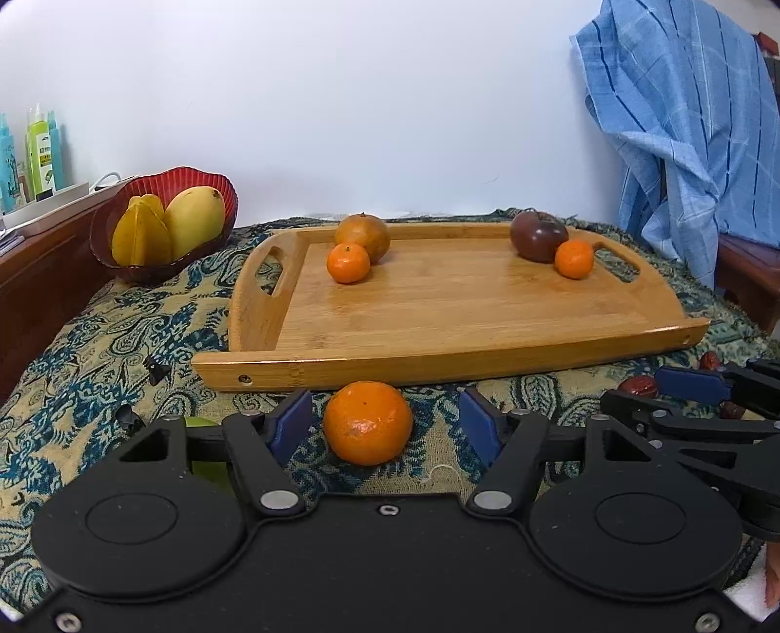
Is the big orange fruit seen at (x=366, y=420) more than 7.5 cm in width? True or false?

False.

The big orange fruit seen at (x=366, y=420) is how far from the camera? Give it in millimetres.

152 mm.

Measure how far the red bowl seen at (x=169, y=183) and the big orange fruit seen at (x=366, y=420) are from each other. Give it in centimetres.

51.2 cm.

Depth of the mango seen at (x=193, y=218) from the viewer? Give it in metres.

0.365 m.

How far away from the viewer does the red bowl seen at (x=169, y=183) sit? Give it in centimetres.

46.4 cm.

